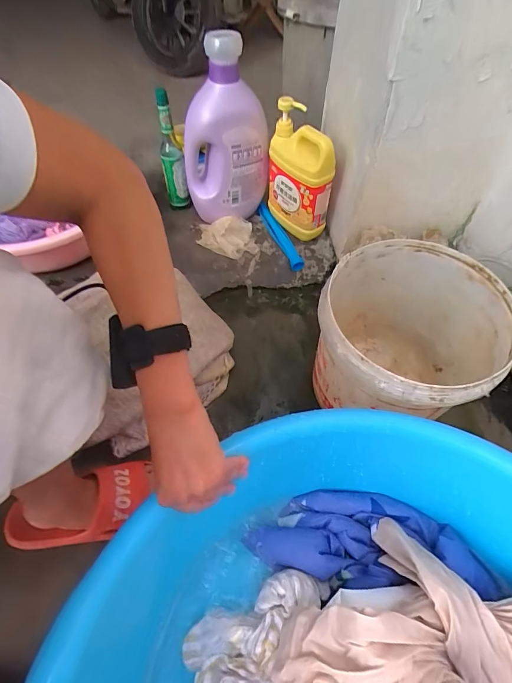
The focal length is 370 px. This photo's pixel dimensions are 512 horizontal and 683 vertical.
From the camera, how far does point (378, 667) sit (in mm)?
309

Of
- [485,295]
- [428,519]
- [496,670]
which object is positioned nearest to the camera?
[496,670]

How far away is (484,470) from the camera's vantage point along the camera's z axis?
39.1 cm

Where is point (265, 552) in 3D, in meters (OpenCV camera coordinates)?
(0.012, 0.266, 0.461)

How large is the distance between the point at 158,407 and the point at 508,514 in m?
0.39

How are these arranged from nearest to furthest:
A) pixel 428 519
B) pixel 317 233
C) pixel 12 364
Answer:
pixel 12 364
pixel 428 519
pixel 317 233

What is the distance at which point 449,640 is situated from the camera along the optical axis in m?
0.34

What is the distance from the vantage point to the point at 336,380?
0.53 m

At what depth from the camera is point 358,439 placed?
1.380 feet

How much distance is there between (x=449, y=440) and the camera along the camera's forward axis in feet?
1.31

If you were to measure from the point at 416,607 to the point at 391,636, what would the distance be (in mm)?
59

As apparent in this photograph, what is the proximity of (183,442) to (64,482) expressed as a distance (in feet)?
0.75

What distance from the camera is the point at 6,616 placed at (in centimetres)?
46.4

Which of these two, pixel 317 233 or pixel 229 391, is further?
pixel 317 233

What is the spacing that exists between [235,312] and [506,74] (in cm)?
56.5

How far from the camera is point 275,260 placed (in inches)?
31.97

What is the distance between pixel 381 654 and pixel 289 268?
2.138ft

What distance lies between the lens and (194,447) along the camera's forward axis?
1.078ft

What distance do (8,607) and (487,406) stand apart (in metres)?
0.77

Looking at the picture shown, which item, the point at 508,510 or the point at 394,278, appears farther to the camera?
the point at 394,278

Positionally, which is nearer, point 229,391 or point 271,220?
point 229,391

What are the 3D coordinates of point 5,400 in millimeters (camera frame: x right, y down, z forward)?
(-160, 38, 234)

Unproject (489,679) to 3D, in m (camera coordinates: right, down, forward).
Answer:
(0.221, 0.320, 0.348)
